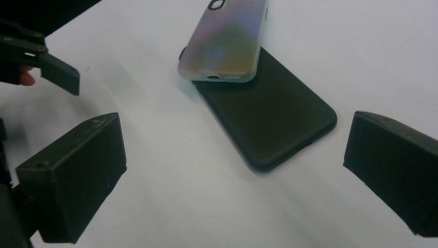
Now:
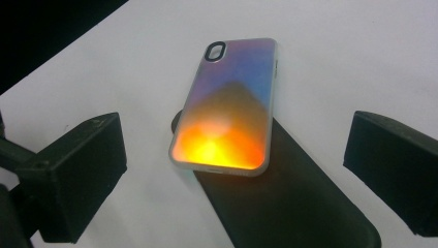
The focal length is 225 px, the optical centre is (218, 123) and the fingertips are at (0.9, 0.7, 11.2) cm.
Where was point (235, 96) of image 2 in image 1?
[231, 31]
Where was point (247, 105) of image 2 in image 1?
[240, 36]
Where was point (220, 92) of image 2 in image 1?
[219, 29]
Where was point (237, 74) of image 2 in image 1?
[233, 17]
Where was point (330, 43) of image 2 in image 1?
out of view
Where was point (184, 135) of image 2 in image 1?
[189, 57]
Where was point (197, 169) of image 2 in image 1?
[200, 79]
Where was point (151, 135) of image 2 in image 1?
[161, 69]
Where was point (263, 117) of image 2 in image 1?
[253, 42]
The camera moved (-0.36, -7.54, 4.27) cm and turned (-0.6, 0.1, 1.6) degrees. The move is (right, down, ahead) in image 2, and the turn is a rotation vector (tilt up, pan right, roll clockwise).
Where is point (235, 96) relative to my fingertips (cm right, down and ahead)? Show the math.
In image 1: (231, 31)
Lens distortion: small
With the camera's turn undone = (231, 31) rotated by (0.6, -0.1, -1.6) degrees = (228, 28)
Parallax in y = 28 - 96 = -68 px
Pixels from centre = 28 - 123 = -95 px
Depth = (focal length * move down - pixels from centre * move ahead) / parallax = (225 * (-7.54) - (-95) * 4.27) / (-68) = (-1696.5 - (-405.65)) / (-68) = -1290.85 / (-68) = 19.0 cm
Right of the camera = (x - centre x) * depth / focal length = (235 - 218) * 19.0 / 225 = 1.4 cm
Down from the camera = (y - centre y) * depth / focal length = (96 - 123) * 19.0 / 225 = -2.3 cm
Offset = (right, down, depth) - fingertips = (1.4, -2.3, 19.0) - (0.9, 0.7, 11.2) = (0.5, -3.0, 7.8) cm
Between the fingers? no
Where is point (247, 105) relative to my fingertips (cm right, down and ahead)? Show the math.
In image 1: (240, 36)
Lens distortion: small
With the camera's turn undone = (240, 36) rotated by (0.6, -0.1, -1.6) degrees = (237, 33)
Parallax in y = 33 - 105 = -72 px
Pixels from centre = 33 - 123 = -90 px
Depth = (focal length * move down - pixels from centre * move ahead) / parallax = (225 * (-7.54) - (-90) * 4.27) / (-72) = (-1696.5 - (-384.3)) / (-72) = -1312.2 / (-72) = 18.2 cm
Right of the camera = (x - centre x) * depth / focal length = (247 - 218) * 18.2 / 225 = 2.3 cm
Down from the camera = (y - centre y) * depth / focal length = (105 - 123) * 18.2 / 225 = -1.5 cm
Offset = (right, down, depth) - fingertips = (2.3, -1.5, 18.2) - (0.9, 0.7, 11.2) = (1.4, -2.2, 7.0) cm
Between the fingers? no
